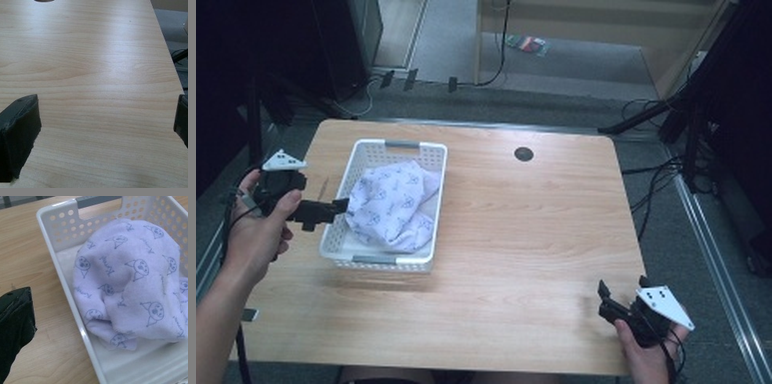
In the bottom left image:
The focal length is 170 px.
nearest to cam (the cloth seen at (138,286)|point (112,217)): cloth seen at (138,286)
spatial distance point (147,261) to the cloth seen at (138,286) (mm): 35
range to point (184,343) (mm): 238
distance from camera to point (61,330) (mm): 251
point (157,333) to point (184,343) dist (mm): 81
